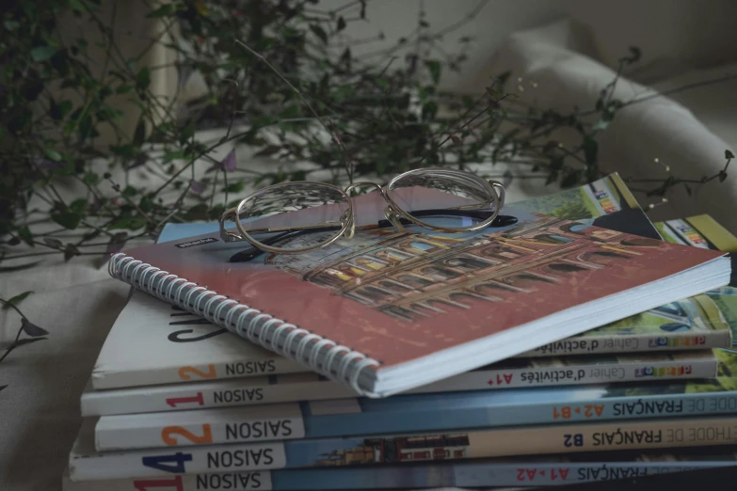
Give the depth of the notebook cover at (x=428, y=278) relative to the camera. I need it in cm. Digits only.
50.9
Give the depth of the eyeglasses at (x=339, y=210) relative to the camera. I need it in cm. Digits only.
59.3
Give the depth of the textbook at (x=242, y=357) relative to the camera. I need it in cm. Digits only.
46.9
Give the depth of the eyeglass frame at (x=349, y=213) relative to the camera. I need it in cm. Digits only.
57.7
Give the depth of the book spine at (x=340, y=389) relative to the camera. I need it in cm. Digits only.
46.6
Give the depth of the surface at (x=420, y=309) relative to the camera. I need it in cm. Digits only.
47.5
